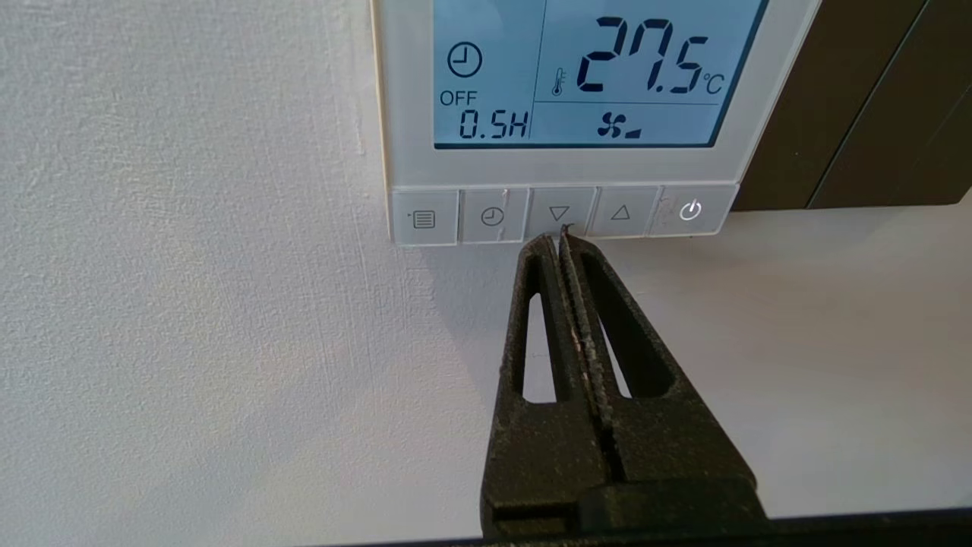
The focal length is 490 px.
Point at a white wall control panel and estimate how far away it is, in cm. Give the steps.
Location: (577, 171)
Endpoints: (381, 123), (766, 123)
Apparent size = 766 - 381 = 385 px
Actual size ~ 8.8 cm
Depth = focal length * actual size / apparent size = 490 * 8.8 / 385 = 11.2 cm
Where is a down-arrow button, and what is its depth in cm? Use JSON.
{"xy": [560, 213], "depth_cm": 11.8}
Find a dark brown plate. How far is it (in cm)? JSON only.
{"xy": [866, 107], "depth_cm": 12.2}
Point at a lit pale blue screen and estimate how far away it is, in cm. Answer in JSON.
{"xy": [592, 72], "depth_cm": 10.2}
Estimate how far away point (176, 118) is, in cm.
10.9
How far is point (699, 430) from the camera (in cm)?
7.7
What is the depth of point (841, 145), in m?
0.128
